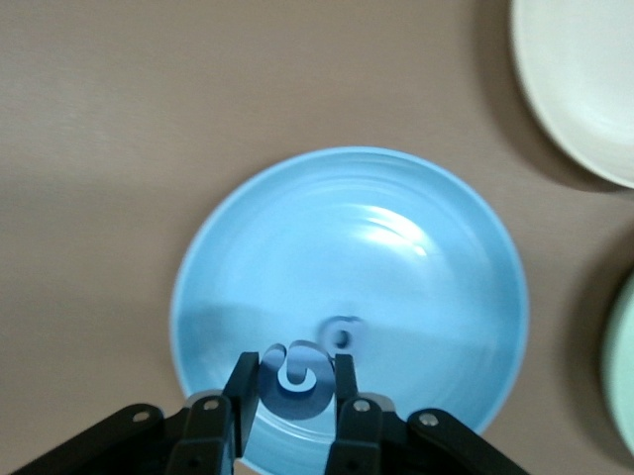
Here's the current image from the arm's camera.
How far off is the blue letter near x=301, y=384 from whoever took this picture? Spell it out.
fifteen centimetres
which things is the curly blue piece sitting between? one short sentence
The curly blue piece is between the two black gripper fingers.
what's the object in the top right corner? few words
a white plate
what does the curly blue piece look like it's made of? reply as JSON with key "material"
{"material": "plastic"}
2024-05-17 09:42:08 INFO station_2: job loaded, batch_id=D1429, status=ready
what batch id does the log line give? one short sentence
The batch id is D1429.
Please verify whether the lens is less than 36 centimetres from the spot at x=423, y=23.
yes
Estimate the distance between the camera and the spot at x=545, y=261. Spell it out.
twenty-four centimetres
